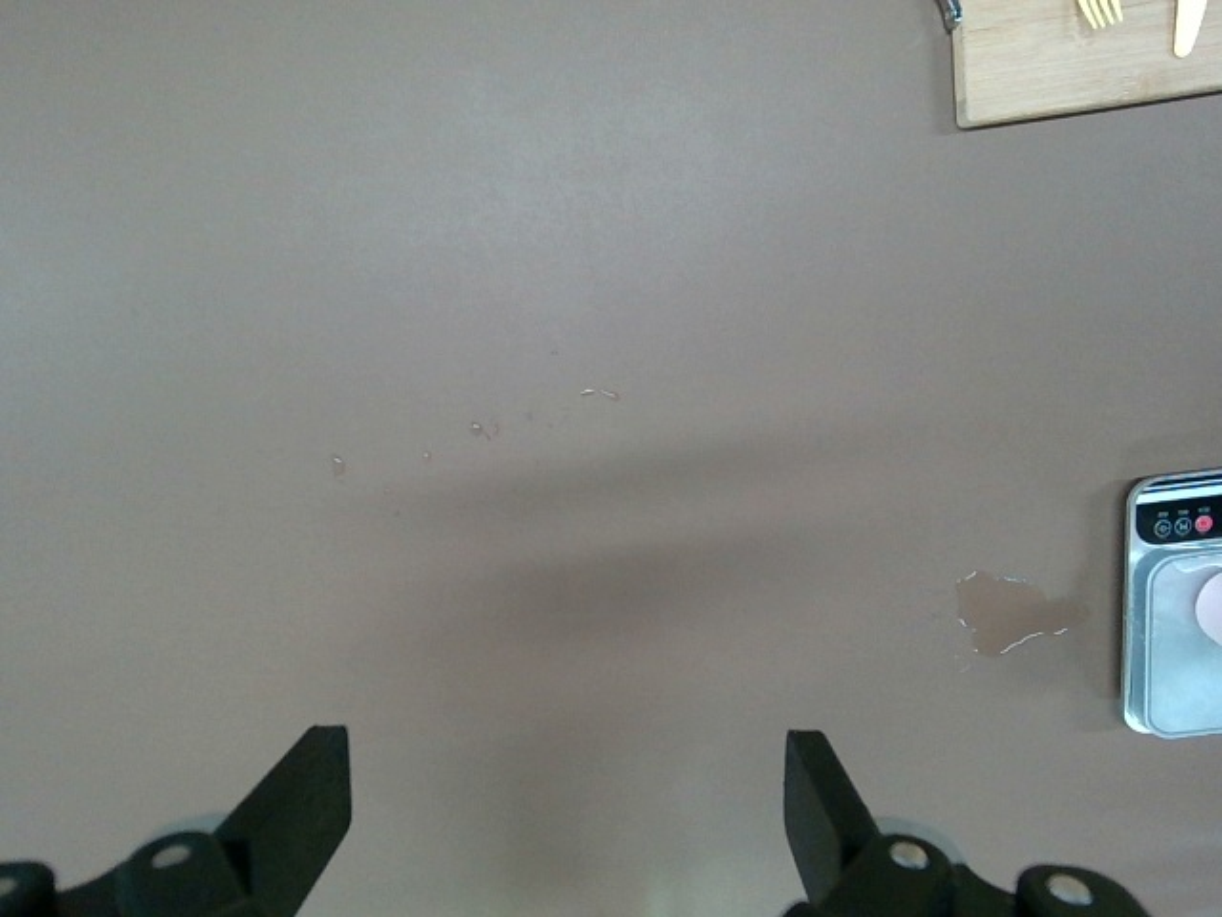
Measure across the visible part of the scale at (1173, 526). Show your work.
True size ≈ 19.5 cm
Opposite edges: (1172, 476), (1172, 738)
Apparent size = 738 - 476 = 262 px
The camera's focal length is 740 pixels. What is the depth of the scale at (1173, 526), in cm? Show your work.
Distance from the camera = focal length * true size / apparent size = 740 * 19.5 / 262 = 55.1 cm
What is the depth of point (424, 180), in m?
0.491
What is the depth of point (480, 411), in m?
0.525
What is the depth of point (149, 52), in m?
0.473
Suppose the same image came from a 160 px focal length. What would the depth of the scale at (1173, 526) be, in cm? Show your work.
Distance from the camera = focal length * true size / apparent size = 160 * 19.5 / 262 = 11.9 cm
